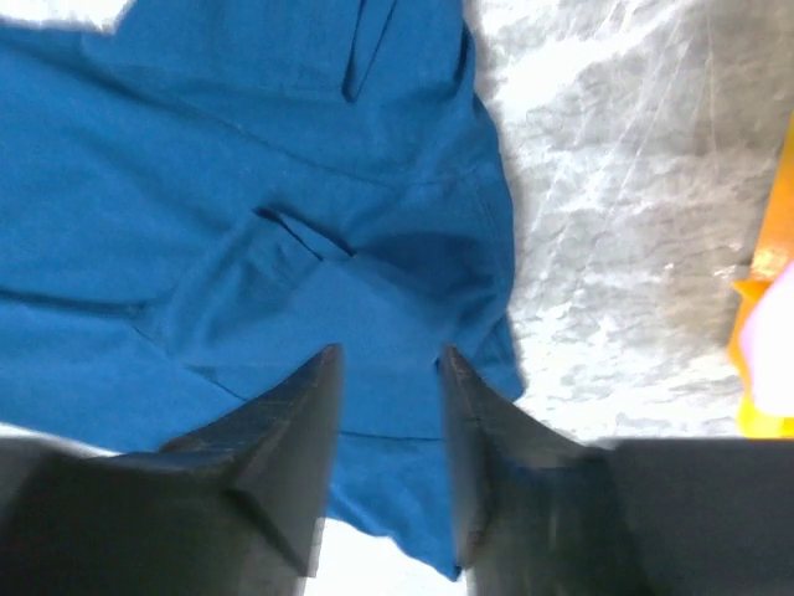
Query: How far is the navy cloth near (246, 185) laterally from where the fingertips are?
Result: With respect to the gripper tips, the lateral displacement of the navy cloth is 7.7cm left.
Query: How much more forward travel do the fingers need to be level with the navy cloth?
Result: Along the gripper's pointing direction, the navy cloth lies ahead of the fingertips by 11.9cm.
